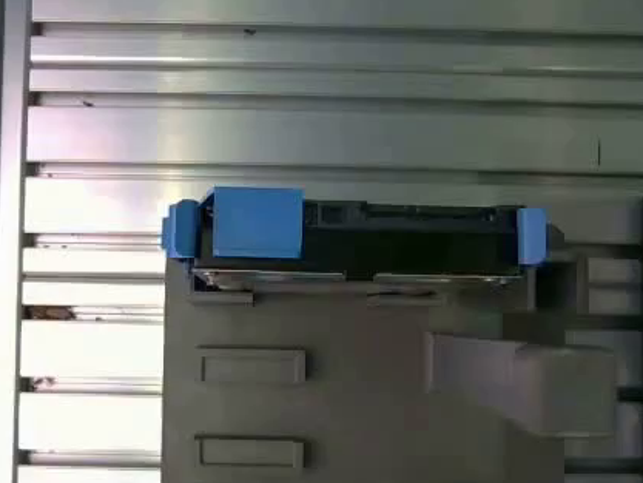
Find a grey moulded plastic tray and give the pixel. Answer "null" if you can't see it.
x=364, y=423
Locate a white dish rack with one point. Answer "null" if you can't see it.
null
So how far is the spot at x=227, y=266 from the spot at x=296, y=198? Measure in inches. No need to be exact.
My estimate is 1 in.
